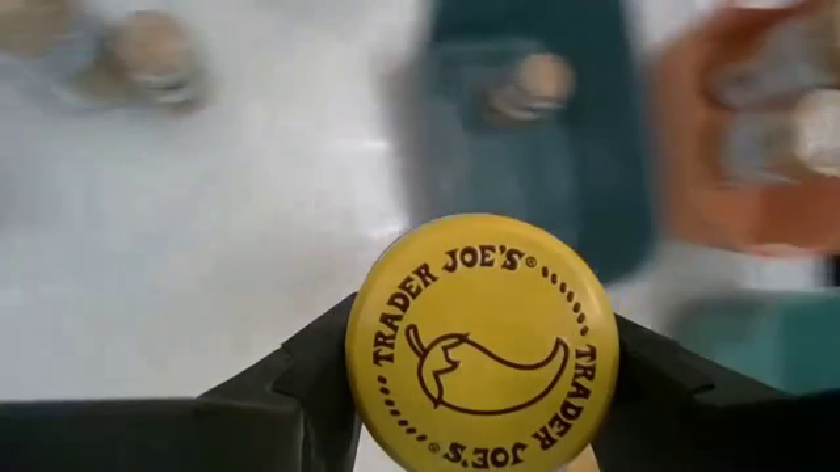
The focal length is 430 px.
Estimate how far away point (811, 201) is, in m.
0.37
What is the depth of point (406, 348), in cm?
7.1
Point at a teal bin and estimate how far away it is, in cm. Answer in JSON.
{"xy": [553, 172], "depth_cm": 34.4}
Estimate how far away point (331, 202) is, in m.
0.30
